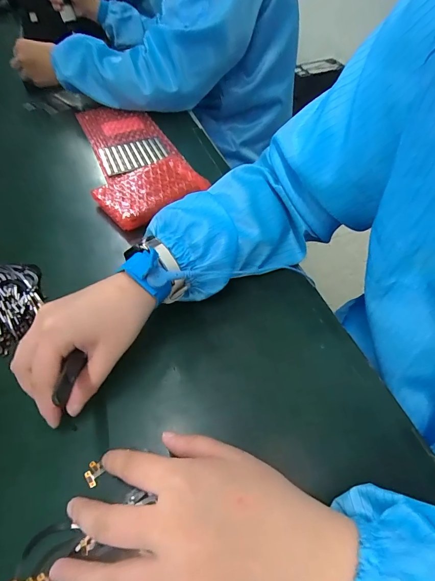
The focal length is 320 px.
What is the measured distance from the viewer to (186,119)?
596 mm

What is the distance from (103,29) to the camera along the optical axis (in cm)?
83.6

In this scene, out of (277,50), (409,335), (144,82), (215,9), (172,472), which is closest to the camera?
(172,472)

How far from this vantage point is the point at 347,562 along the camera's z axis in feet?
0.486

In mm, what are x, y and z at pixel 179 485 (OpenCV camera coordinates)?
(-21, 106, 177)

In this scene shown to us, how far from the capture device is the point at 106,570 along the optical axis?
17.0cm

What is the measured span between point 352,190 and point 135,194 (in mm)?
260

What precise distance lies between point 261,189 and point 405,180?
0.141m

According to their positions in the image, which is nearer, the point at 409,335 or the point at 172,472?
the point at 172,472

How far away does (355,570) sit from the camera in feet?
0.478

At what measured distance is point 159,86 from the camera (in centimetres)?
55.0

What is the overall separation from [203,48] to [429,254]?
0.513 meters

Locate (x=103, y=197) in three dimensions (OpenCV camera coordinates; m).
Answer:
(-0.144, -0.117, 0.408)

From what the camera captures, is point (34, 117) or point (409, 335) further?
point (34, 117)

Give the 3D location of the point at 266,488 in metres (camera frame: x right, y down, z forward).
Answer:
(0.027, 0.108, 0.177)

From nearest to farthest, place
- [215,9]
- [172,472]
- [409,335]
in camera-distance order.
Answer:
1. [172,472]
2. [409,335]
3. [215,9]

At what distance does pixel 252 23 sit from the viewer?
1.803 ft

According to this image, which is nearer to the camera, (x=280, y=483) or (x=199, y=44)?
(x=280, y=483)

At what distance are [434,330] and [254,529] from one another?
189mm

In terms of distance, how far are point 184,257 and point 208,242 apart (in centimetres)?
2.4

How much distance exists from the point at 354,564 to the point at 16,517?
207 millimetres

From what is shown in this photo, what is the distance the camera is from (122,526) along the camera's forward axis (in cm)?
17.6

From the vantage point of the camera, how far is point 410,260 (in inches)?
9.24
